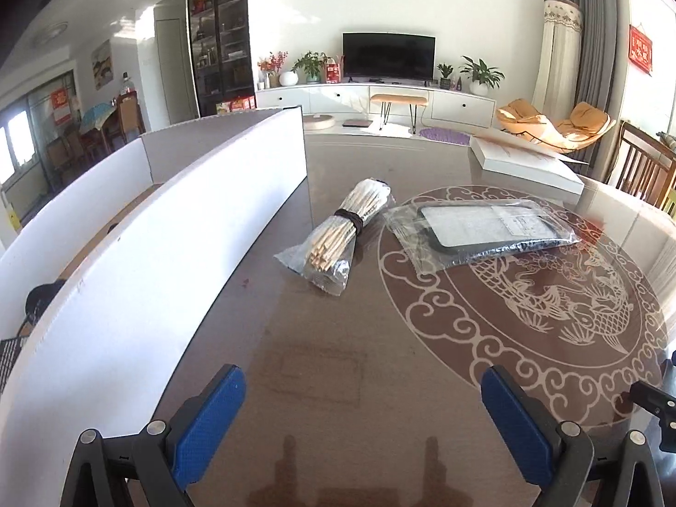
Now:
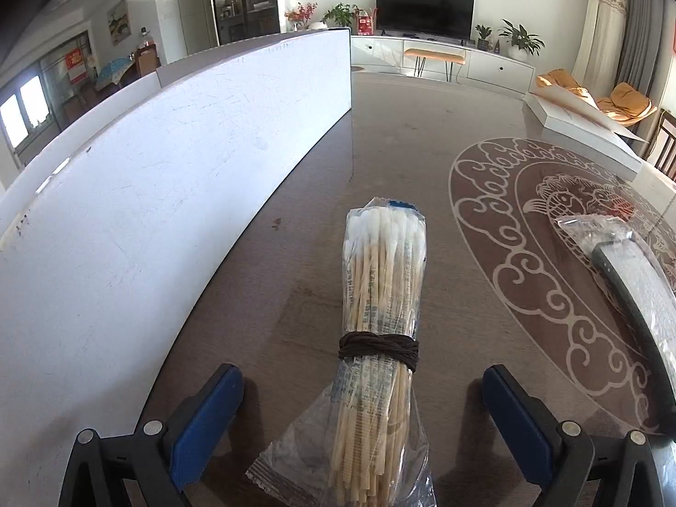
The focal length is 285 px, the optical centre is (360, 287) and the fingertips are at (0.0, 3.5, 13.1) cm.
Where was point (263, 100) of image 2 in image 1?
[230, 186]
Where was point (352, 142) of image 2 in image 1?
[305, 209]
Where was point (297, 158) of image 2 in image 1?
[261, 227]
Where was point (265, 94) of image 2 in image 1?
[231, 181]
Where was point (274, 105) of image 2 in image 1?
[239, 189]
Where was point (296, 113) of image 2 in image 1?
[257, 192]
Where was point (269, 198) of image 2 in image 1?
[239, 263]
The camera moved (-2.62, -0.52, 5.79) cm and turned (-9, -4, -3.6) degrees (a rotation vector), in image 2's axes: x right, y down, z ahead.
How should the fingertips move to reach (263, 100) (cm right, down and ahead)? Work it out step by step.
Match in image 1: (230, 186)
Lens distortion: too large to triangulate
Depth ≈ 14.0 cm
Right of the camera ≈ -6.0 cm
Down from the camera ≈ -11.5 cm
From the fingertips = (right, down, depth) - fingertips = (-6.0, -11.5, 14.0) - (0.0, 3.5, 13.1) = (-6.0, -15.0, 0.9) cm
Between the fingers? no
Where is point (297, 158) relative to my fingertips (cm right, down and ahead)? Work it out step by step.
Match in image 1: (261, 227)
Lens distortion: too large to triangulate
Depth ≈ 20.9 cm
Right of the camera ≈ -5.0 cm
Down from the camera ≈ -10.4 cm
From the fingertips = (right, down, depth) - fingertips = (-5.0, -10.4, 20.9) - (0.0, 3.5, 13.1) = (-5.0, -13.9, 7.8) cm
Between the fingers? no
